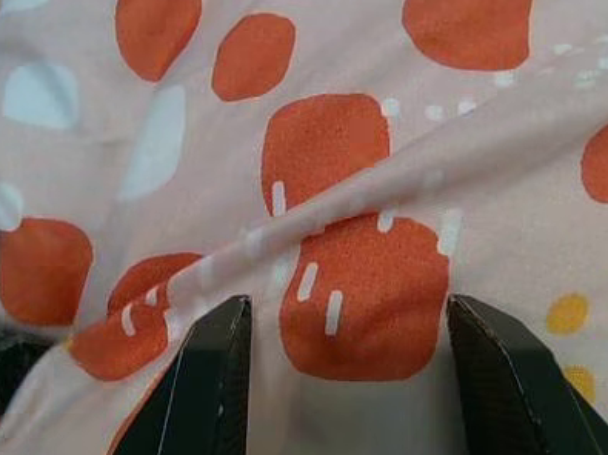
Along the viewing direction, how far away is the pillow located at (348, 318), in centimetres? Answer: The range from the camera to the pillow located at (348, 318) is 11.1cm.
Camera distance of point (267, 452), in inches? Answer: From the viewpoint of this photo, point (267, 452) is 4.3in away.
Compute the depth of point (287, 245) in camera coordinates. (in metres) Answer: Relative to the camera, point (287, 245) sits at a depth of 0.118m.
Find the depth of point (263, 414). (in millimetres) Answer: The camera is separated from point (263, 414) by 112mm.
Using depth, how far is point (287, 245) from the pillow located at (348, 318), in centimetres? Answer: A straight line from point (287, 245) to the pillow located at (348, 318) would be 1.8cm long.
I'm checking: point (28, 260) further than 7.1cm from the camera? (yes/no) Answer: yes
